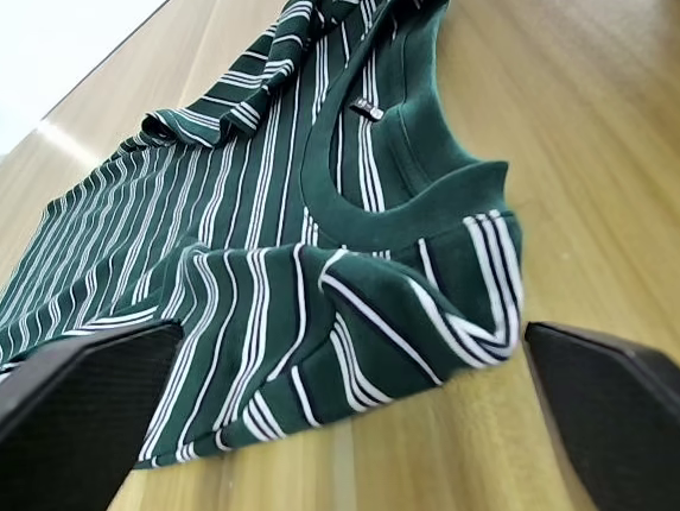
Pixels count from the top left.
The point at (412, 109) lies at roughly 6.0 inches from the camera.
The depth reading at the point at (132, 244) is 9.6 inches.
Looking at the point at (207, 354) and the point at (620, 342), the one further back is the point at (207, 354).
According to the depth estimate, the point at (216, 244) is 7.5 inches from the camera.
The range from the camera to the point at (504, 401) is 3.5 inches.
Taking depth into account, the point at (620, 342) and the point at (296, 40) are 10.0 inches apart.
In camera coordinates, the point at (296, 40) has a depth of 9.8 inches.
